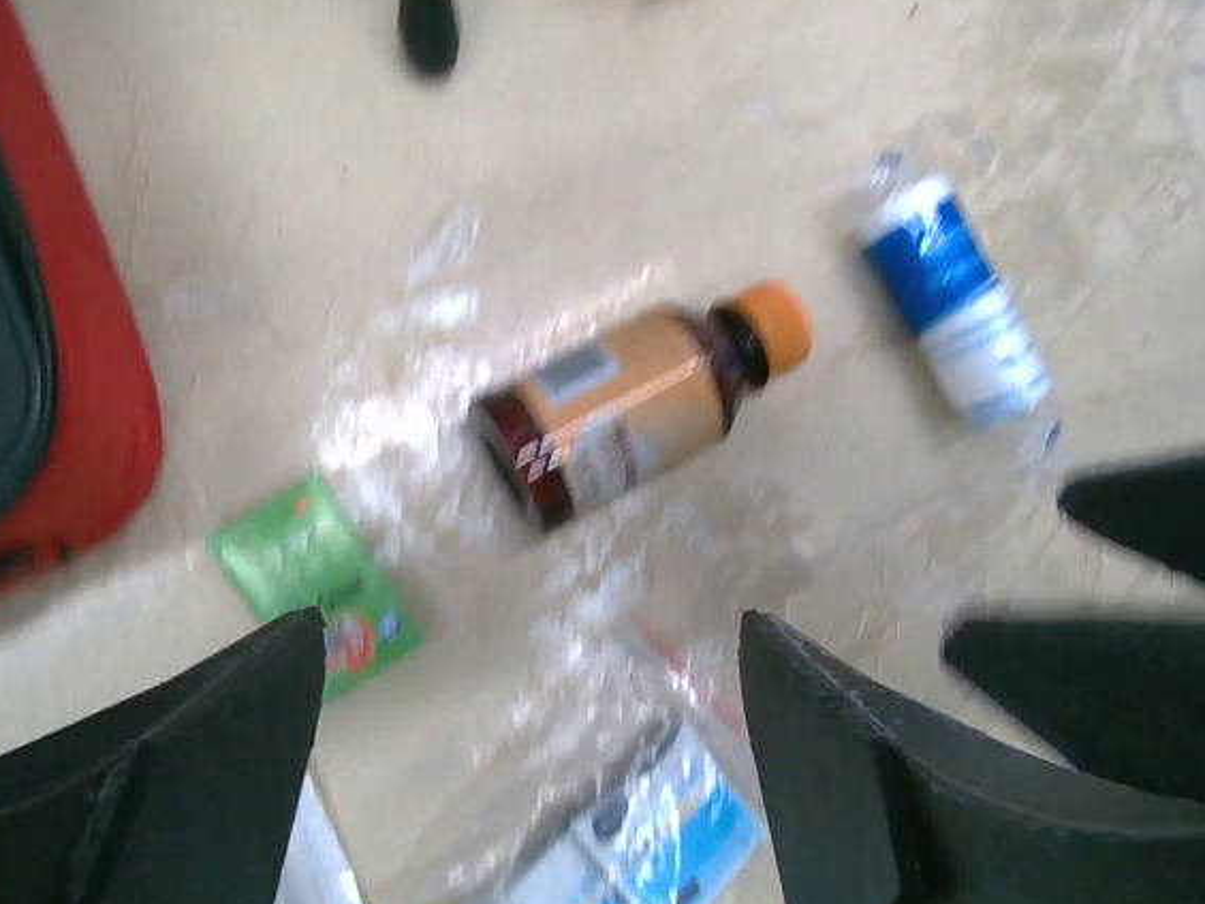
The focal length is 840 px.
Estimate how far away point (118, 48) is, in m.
0.240
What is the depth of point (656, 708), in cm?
26.6
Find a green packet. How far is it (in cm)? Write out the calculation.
Pixel: (293, 554)
Edge pixels: (261, 505), (373, 674)
Apparent size = sqrt((373 - 261)^2 + (674 - 505)^2) = 203 px
Physical size ≈ 5.6 cm
Distance = focal length * physical size / apparent size = 840 * 5.6 / 203 = 23.2 cm
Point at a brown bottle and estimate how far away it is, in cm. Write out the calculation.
Pixel: (650, 394)
Edge pixels: (618, 327), (687, 458)
Apparent size = sqrt((687 - 618)^2 + (458 - 327)^2) = 148 px
Physical size ≈ 4.2 cm
Distance = focal length * physical size / apparent size = 840 * 4.2 / 148 = 23.8 cm
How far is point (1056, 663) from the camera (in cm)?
13.7
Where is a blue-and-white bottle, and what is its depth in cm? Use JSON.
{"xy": [958, 308], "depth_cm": 26.5}
